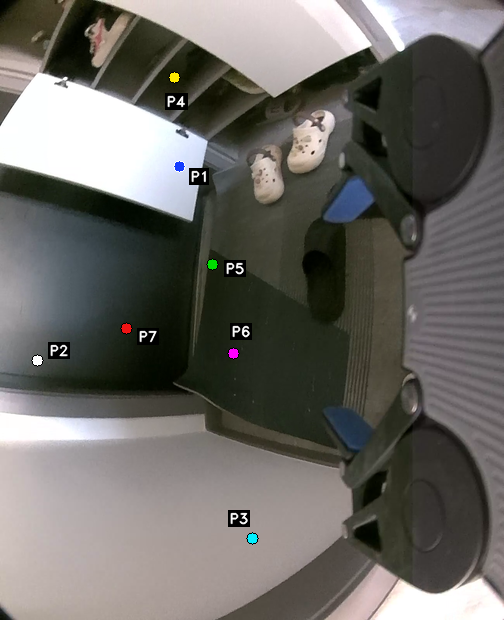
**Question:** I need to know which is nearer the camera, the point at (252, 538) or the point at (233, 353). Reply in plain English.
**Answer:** It's the point at (252, 538).

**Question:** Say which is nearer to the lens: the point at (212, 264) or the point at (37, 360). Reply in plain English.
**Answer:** The closer one is the point at (37, 360).

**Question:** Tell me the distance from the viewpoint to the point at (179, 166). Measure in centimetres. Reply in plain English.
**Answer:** Estimated at 93.2 cm.

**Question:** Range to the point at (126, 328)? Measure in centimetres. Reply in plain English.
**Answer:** About 96.6 cm from the camera.

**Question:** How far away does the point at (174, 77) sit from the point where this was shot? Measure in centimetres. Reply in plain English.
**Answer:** The camera is 89.7 cm from the point at (174, 77).

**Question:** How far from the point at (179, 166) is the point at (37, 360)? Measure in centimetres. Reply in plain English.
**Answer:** I'd say 84.2 cm.

